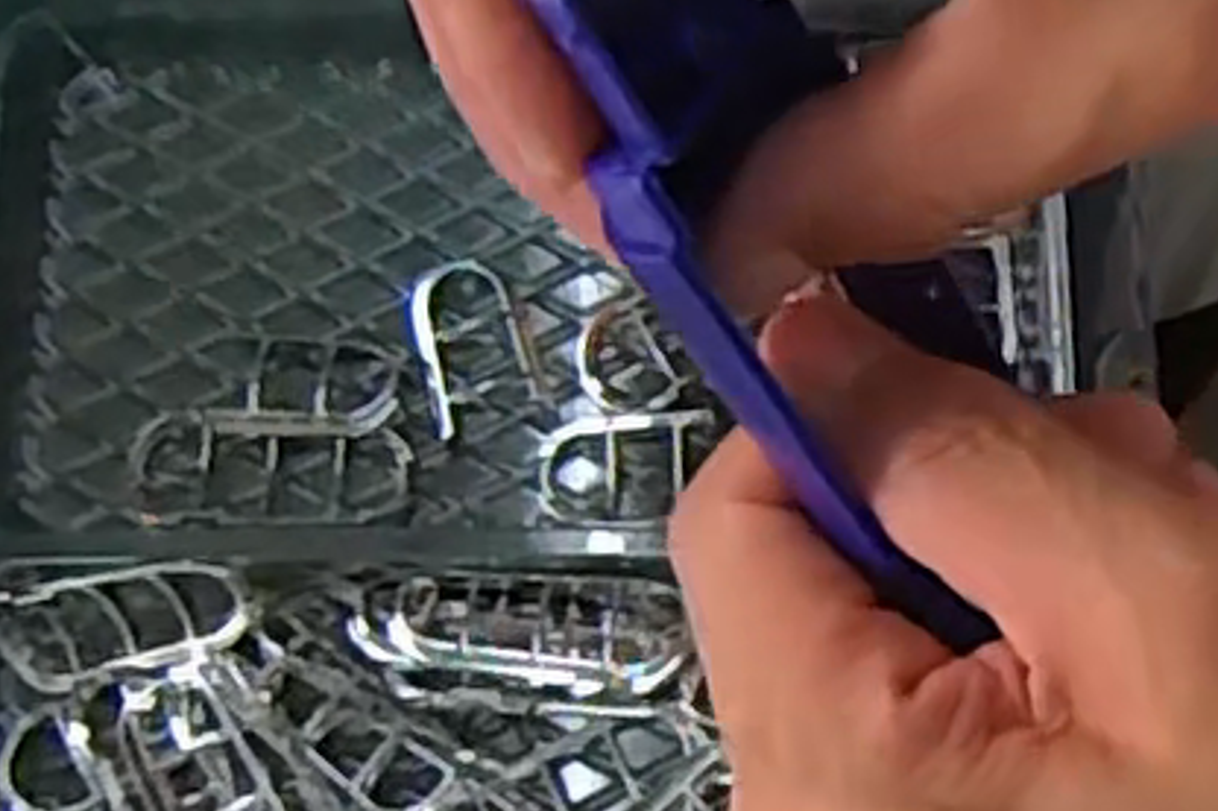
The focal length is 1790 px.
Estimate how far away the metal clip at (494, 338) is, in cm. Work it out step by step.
Opposite edges: (452, 259), (494, 412)
Real size ≈ 3.0 cm
Apparent size = √((494 − 452)² + (412 − 259)²) = 159 px
Distance = focal length × real size ÷ apparent size = 1790 × 3.0 ÷ 159 = 33.8 cm
